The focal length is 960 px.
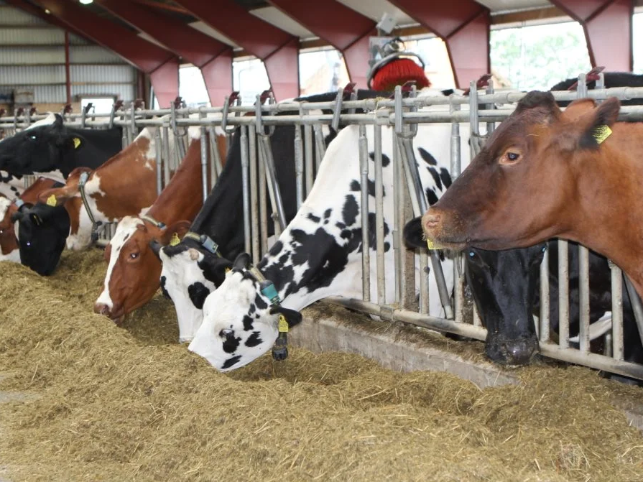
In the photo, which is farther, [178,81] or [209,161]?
[178,81]

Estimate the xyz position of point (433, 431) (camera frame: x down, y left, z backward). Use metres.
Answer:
(0.75, -0.44, -3.78)

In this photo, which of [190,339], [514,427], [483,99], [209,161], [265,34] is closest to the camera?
[514,427]

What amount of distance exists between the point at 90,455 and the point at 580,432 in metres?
2.23

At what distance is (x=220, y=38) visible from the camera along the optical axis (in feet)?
110

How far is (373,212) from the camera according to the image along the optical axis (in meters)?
6.02

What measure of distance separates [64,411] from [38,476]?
927 mm

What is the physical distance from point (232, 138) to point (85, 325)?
6.08 feet

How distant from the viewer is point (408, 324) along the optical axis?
5886 millimetres

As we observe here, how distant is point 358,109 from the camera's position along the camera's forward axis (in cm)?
787

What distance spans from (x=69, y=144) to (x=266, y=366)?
17.3ft

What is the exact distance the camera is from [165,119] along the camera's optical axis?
28.3 feet

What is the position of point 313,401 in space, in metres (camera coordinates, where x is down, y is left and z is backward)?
(0.73, 0.04, -4.42)

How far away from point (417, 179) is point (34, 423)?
8.26 ft

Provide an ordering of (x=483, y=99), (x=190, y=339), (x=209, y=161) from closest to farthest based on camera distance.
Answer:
(x=483, y=99) → (x=190, y=339) → (x=209, y=161)

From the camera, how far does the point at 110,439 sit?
462cm

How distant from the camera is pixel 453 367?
5182 millimetres

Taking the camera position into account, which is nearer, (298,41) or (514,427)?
(514,427)

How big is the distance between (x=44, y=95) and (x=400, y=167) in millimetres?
35297

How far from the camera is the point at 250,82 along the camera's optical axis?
34314 mm

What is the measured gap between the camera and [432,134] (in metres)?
6.28

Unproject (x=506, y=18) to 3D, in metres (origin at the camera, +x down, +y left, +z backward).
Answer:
(-4.97, -4.14, -21.59)

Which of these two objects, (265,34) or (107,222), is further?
(265,34)
